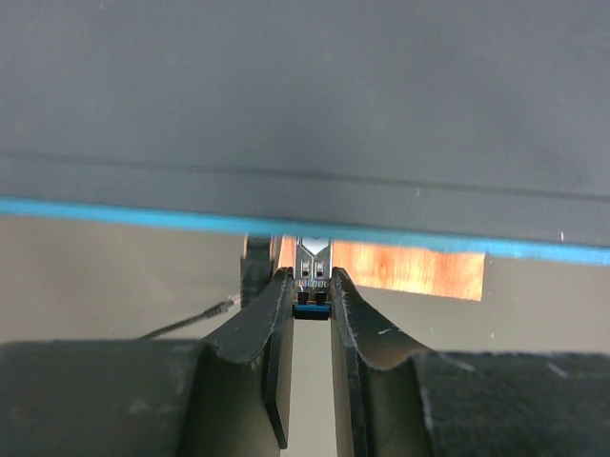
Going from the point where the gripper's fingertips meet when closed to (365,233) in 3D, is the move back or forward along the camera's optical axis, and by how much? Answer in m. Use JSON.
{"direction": "back", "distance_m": 0.028}

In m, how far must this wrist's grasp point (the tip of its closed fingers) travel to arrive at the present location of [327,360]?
0.287

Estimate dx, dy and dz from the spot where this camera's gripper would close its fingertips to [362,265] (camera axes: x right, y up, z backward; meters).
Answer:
(0.057, -0.020, -0.257)

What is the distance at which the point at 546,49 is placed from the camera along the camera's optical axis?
120 mm

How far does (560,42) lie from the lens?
4.70 inches

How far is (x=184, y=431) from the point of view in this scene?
0.034 m

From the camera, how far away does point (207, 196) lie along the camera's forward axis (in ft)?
0.408

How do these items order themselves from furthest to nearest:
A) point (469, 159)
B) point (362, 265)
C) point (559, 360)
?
point (362, 265)
point (469, 159)
point (559, 360)

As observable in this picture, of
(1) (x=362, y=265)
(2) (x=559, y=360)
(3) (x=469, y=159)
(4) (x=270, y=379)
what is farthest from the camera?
(1) (x=362, y=265)

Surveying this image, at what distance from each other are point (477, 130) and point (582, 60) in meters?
0.041

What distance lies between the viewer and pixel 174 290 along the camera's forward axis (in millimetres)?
420

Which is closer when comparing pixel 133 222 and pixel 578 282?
pixel 133 222

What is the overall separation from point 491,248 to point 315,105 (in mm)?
74

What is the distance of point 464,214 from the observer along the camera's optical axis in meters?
0.120

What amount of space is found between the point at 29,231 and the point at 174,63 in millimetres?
421

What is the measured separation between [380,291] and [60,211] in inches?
13.25

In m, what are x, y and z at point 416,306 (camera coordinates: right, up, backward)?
(0.117, -0.085, -0.410)

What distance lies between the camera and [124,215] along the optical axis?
0.126m

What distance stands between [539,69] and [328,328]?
13.24 inches

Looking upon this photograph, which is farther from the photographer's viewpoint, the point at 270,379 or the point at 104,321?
the point at 104,321

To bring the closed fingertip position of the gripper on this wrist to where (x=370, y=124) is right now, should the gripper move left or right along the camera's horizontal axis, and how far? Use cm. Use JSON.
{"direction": "right", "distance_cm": 1.9}

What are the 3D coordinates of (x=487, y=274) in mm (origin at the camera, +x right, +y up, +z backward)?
(197, -51, -412)

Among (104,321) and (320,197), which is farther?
(104,321)

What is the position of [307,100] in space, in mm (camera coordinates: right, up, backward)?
(-1, 43, -124)

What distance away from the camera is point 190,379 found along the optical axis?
0.116ft

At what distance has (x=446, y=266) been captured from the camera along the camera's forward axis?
0.404 metres
